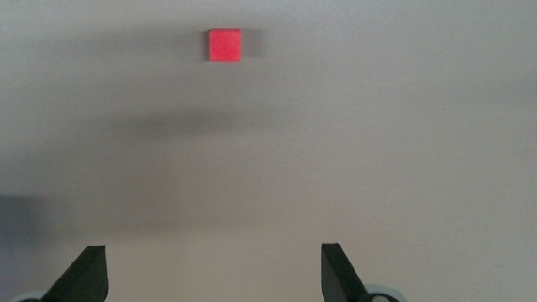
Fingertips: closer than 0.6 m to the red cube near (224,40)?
Yes
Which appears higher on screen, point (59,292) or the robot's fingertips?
The robot's fingertips
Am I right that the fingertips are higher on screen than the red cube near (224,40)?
No
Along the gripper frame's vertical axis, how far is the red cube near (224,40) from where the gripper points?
0.118 m up
